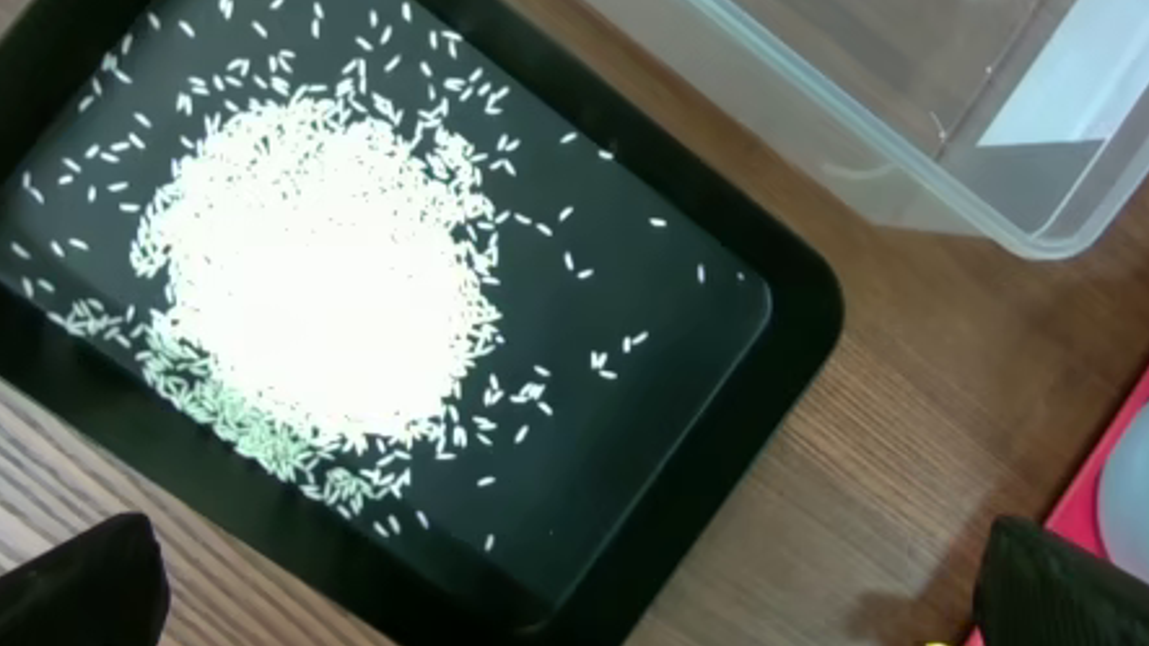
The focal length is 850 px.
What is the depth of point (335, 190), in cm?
29.9
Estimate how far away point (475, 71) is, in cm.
30.7
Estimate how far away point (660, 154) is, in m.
0.305
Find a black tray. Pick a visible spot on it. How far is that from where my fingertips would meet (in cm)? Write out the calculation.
Where the fingertips would meet: pixel (569, 557), depth ≈ 9.5 cm
Black tray: pixel (514, 618), depth ≈ 31.3 cm
Forward = object depth - fingertip depth = 31.3 - 9.5 = 21.8 cm
Right of the fingertips ≈ -2.3 cm
Down from the fingertips ≈ 10.0 cm
Distance = √(forward² + right² + down²) = √(21.8² + (-2.3)² + 10.0²) = 24.1 cm
